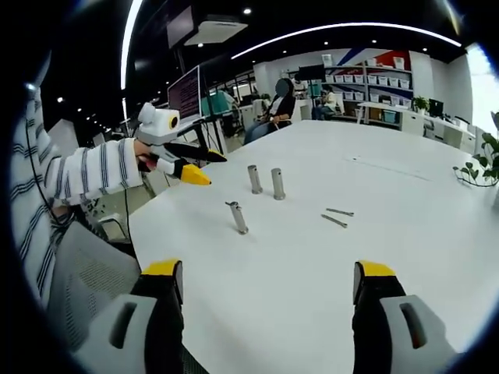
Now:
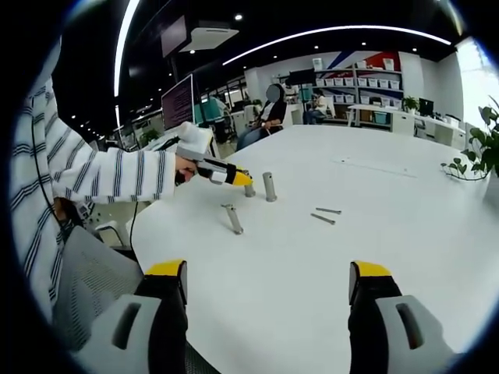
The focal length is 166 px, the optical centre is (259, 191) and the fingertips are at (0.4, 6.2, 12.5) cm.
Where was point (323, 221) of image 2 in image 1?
[334, 223]
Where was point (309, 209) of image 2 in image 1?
[320, 209]
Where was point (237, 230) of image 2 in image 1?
[242, 229]
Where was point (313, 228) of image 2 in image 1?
[323, 230]
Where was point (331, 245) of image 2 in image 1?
[342, 248]
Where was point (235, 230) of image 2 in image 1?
[239, 229]
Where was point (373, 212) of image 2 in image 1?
[385, 214]
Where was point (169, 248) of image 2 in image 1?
[170, 244]
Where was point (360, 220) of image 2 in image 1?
[372, 223]
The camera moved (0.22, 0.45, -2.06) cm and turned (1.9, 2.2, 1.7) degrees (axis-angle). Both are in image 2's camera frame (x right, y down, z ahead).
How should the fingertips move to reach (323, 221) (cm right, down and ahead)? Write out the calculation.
Same point in image 1: (334, 223)
Lens distortion: small
Without the rotation = (334, 223) rotated by (-1.9, -2.2, -1.7) degrees = (328, 226)
Disparity in x = 328 − 323 = 5 px, too small to triangulate
Estimated depth ≈ 28.7 cm
Right of the camera ≈ 11.8 cm
Down from the camera ≈ 5.6 cm
Offset = (right, down, depth) − fingertips = (11.8, 5.6, 28.7) − (0.4, 6.2, 12.5) = (11.4, -0.6, 16.2) cm
Between the fingers? no
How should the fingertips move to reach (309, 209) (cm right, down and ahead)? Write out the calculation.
Same point in image 1: (320, 209)
Lens distortion: small
Without the rotation = (320, 209) rotated by (-1.9, -2.2, -1.7) degrees = (314, 213)
Disparity in x = 314 − 309 = 5 px, too small to triangulate
Estimated depth ≈ 32.5 cm
Right of the camera ≈ 10.2 cm
Down from the camera ≈ 3.7 cm
Offset = (right, down, depth) − fingertips = (10.2, 3.7, 32.5) − (0.4, 6.2, 12.5) = (9.8, -2.5, 20.0) cm
Between the fingers? no
